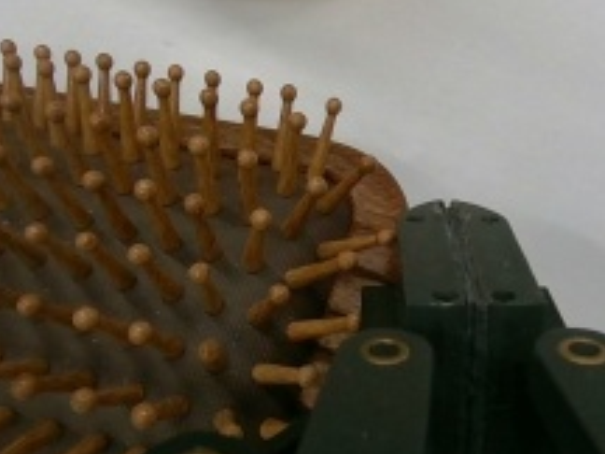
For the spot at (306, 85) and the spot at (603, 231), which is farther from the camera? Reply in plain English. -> The spot at (306, 85) is further.
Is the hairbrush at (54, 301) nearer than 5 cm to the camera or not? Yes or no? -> No
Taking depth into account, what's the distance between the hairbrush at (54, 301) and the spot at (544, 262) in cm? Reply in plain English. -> Roughly 9.0 cm.
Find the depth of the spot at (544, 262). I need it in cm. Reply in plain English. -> The camera is 12.0 cm from the spot at (544, 262).
